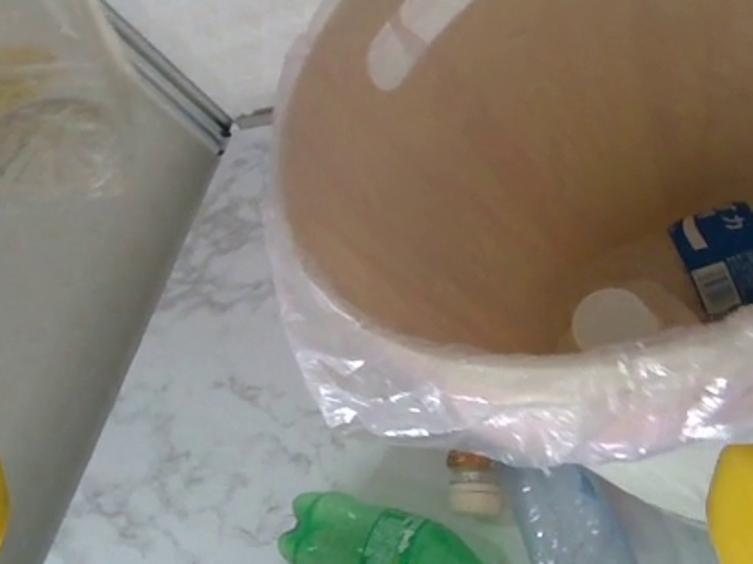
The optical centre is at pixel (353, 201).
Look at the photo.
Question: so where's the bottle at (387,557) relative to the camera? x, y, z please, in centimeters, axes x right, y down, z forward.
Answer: (2.1, 21.5, 43.4)

